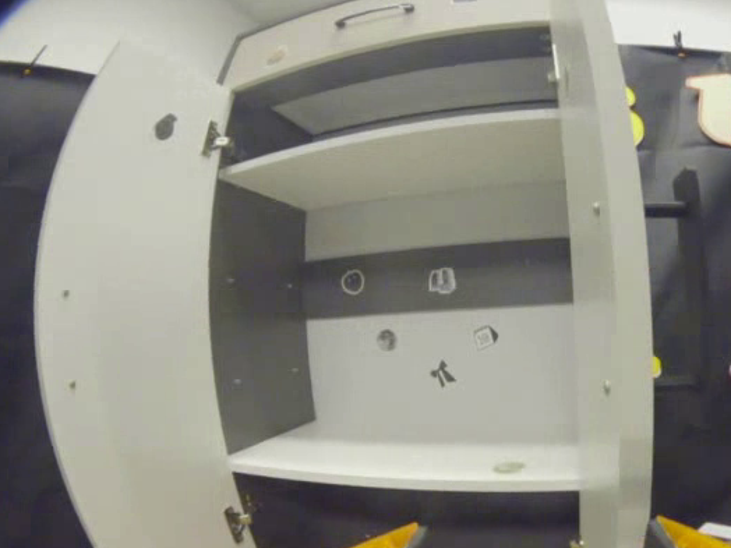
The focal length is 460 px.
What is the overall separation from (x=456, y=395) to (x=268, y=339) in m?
0.317

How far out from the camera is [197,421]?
1.716ft

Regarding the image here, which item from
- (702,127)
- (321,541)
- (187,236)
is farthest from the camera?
(702,127)

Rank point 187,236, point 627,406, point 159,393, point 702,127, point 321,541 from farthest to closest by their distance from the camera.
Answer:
point 702,127, point 321,541, point 187,236, point 159,393, point 627,406

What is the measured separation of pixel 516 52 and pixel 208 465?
2.371ft

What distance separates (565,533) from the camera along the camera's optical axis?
0.574 m

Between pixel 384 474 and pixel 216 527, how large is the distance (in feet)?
0.880

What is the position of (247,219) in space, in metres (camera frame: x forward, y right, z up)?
(0.670, -0.185, 0.098)

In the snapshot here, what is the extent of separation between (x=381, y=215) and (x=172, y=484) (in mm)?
558

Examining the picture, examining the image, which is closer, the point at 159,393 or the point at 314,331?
the point at 159,393

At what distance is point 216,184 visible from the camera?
1.980 feet

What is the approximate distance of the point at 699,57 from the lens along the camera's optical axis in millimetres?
818

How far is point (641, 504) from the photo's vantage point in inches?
5.48

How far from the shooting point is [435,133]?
0.496 m

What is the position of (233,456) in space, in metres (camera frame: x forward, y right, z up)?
(0.568, -0.205, -0.271)

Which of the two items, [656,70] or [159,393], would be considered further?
[656,70]

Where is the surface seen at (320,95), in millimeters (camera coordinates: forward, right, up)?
(661, -94, 319)

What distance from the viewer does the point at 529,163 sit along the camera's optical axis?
1.880 ft

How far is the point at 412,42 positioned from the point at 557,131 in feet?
0.772

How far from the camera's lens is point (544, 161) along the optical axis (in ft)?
1.815

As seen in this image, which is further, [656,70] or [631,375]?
[656,70]

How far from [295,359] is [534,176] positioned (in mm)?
513

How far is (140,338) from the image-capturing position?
465 mm
